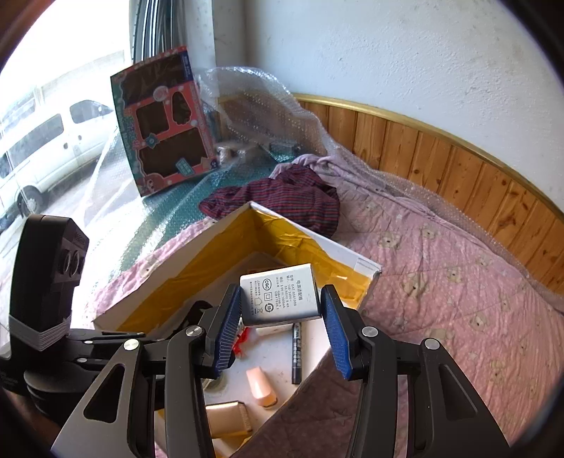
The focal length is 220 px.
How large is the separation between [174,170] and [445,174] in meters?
0.790

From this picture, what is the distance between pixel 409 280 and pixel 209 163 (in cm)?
64.0

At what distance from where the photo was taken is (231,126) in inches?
27.59

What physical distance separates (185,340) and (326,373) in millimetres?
261

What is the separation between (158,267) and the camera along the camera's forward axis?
25.2cm

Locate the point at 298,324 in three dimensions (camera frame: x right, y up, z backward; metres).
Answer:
(0.028, -0.134, -0.299)

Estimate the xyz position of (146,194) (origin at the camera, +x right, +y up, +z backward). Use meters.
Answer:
(-0.441, 0.130, -0.620)

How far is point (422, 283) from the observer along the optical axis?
0.349 m

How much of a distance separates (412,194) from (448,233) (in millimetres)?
143

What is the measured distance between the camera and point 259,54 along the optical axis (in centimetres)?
59.4

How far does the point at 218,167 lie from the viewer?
662 millimetres

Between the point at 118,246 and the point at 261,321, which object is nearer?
the point at 261,321

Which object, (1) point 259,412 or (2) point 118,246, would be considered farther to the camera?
(2) point 118,246

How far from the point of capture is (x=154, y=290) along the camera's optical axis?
260 millimetres

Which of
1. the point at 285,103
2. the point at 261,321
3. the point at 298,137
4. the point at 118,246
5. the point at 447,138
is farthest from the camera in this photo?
the point at 298,137

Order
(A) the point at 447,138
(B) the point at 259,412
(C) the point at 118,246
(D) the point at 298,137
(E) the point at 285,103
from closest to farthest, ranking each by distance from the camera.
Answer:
1. (B) the point at 259,412
2. (A) the point at 447,138
3. (C) the point at 118,246
4. (E) the point at 285,103
5. (D) the point at 298,137

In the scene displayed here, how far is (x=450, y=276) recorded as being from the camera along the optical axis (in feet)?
1.154

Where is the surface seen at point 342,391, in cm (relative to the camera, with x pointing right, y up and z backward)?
(8.6, -21.6, -23.1)

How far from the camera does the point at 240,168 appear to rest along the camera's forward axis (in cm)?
65.6

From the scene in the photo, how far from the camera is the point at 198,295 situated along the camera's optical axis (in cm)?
33.0

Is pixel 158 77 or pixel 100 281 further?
pixel 158 77

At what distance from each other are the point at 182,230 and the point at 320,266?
0.344m

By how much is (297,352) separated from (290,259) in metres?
0.153
